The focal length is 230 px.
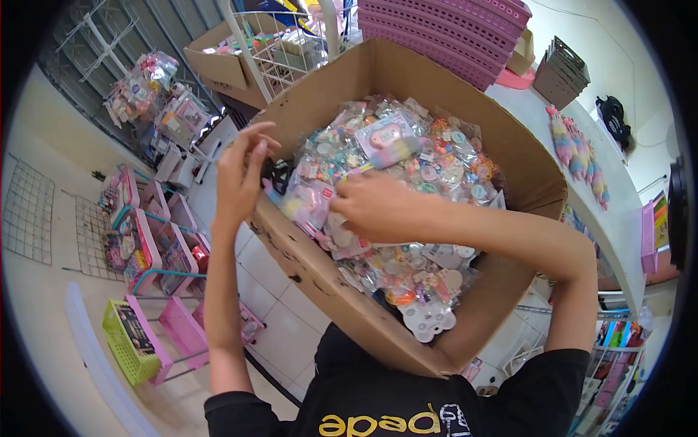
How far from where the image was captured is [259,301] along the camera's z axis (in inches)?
48.47

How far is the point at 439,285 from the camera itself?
311mm

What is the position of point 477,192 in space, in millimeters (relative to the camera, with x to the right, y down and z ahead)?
(209, -33, 306)

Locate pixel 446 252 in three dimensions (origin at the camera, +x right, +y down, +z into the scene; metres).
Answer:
(0.156, 0.059, 0.314)

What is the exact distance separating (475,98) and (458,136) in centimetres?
7.5

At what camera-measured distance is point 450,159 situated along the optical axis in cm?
31.9

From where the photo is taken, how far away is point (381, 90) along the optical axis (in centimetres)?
40.2

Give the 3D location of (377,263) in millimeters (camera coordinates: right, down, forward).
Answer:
(53, 78, 347)

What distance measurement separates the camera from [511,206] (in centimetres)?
33.6

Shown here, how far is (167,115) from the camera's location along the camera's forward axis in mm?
812

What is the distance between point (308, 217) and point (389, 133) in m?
0.187

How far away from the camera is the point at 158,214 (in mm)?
1012

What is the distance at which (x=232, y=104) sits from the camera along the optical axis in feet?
3.217

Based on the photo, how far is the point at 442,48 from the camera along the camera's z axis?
240mm

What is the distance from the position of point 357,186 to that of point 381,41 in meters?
0.269
